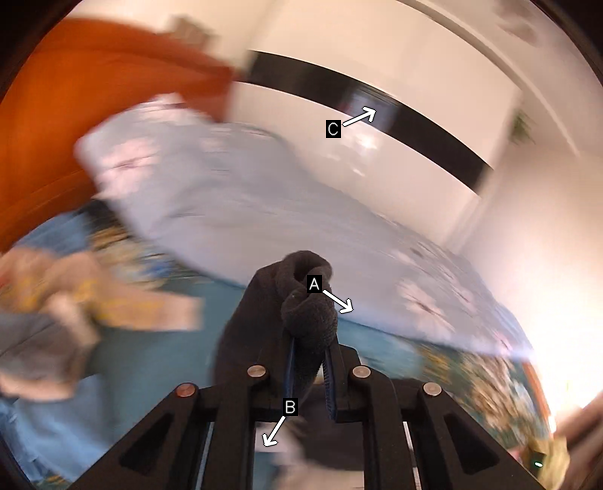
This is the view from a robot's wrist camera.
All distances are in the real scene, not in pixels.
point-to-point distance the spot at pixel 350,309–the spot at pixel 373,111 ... 145.7 cm
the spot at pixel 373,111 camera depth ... 131.4 cm
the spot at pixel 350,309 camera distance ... 53.9 cm
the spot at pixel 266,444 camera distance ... 25.4 cm
